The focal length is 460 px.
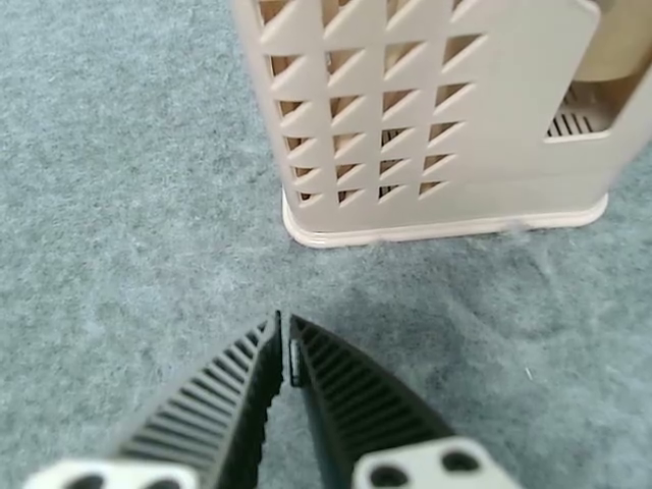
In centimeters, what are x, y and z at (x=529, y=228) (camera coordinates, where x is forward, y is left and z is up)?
(17.8, -7.9, 0.8)

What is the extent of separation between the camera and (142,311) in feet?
0.609

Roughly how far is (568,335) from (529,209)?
4.7cm

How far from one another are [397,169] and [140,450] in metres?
0.104

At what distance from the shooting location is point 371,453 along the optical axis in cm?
7.9

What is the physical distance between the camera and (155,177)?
0.215m

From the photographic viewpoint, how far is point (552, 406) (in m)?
0.152

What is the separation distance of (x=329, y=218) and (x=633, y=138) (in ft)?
0.323

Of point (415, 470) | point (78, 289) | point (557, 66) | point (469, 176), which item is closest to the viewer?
point (415, 470)

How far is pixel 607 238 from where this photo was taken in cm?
17.4

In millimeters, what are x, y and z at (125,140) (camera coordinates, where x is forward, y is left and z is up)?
(228, 98, 54)

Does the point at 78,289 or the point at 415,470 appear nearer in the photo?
the point at 415,470

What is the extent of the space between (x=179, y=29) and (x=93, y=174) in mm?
100

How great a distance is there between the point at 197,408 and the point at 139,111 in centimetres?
18.8

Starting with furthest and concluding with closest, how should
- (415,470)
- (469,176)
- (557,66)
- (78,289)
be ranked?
(78,289) → (469,176) → (557,66) → (415,470)

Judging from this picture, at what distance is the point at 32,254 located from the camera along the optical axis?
204 mm

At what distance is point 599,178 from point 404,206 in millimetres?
65

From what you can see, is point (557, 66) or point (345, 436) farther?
point (557, 66)

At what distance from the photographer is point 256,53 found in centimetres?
10.6

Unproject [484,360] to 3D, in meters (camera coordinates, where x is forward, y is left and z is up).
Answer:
(0.161, -0.056, -0.039)

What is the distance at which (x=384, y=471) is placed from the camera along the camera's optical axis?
0.242 ft

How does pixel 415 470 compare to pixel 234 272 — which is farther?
pixel 234 272

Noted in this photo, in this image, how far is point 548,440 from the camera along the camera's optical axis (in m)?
0.148
